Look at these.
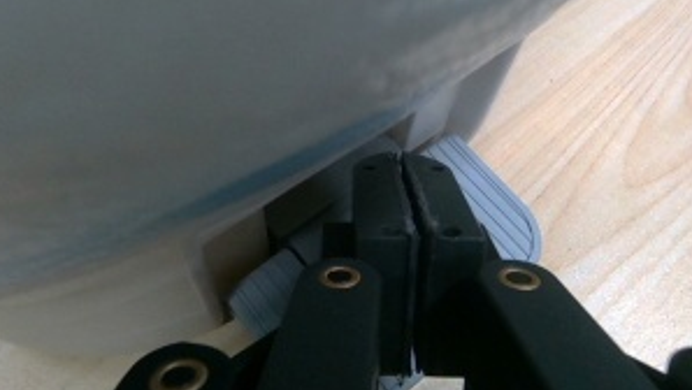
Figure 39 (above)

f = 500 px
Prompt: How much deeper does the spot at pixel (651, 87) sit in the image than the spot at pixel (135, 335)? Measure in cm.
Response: 6.7 cm.

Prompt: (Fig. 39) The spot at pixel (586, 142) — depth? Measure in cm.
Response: 15.0 cm.

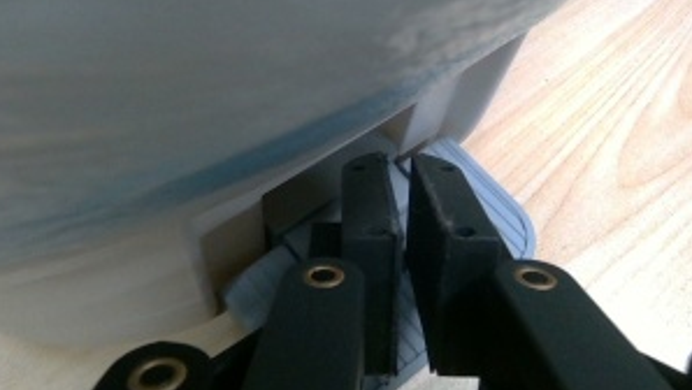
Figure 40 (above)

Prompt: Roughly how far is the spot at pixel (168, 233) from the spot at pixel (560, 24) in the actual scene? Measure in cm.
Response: 16.5 cm.

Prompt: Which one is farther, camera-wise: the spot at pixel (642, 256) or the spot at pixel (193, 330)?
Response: The spot at pixel (642, 256).

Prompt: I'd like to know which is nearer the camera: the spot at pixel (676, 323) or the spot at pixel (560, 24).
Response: The spot at pixel (676, 323).

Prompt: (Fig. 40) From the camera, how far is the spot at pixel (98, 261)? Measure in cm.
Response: 7.6 cm.

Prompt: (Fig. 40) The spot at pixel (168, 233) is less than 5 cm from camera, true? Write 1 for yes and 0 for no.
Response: 0

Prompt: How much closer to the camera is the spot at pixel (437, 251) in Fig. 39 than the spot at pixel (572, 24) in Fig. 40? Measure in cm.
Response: 10.7 cm.

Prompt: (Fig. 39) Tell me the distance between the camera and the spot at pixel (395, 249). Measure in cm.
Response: 7.7 cm.

